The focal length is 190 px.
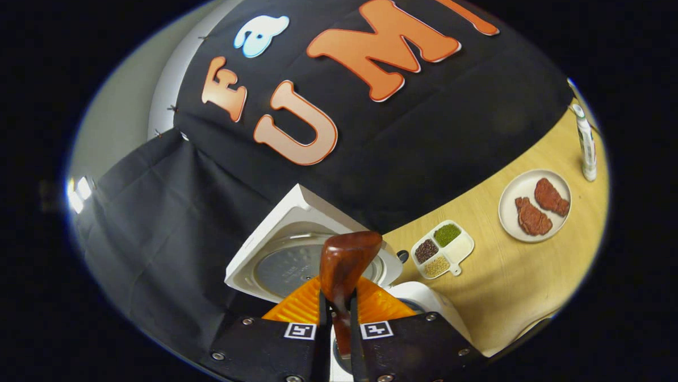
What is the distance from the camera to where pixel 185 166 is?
0.629m

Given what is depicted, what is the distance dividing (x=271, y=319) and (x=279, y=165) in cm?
69.7

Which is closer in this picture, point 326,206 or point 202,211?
point 326,206

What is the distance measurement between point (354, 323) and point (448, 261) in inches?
16.17

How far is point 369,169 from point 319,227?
0.459 m

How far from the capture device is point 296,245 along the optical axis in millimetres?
181

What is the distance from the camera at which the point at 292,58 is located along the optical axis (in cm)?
39.9

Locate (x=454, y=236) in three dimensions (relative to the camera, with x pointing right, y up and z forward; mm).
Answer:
(309, -137, 401)

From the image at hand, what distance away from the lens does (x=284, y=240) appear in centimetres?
17.7

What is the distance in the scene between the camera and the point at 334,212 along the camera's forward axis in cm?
17.7

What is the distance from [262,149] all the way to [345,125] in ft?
1.204

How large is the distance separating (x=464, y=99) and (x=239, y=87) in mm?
751

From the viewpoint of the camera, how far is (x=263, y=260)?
0.189 metres

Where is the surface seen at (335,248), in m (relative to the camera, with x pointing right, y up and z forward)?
(-0.002, -0.032, 0.085)

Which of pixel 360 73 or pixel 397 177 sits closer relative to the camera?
pixel 360 73

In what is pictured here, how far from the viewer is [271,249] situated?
0.181m

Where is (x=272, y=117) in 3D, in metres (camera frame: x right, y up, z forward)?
(-0.232, 0.295, 0.563)

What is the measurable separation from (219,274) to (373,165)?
849 mm

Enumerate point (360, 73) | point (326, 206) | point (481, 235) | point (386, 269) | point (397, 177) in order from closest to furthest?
point (326, 206), point (386, 269), point (481, 235), point (360, 73), point (397, 177)

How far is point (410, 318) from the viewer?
0.063 meters

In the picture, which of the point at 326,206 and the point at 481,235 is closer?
the point at 326,206

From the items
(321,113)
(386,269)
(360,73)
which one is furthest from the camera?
(321,113)

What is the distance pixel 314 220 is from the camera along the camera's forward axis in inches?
6.25
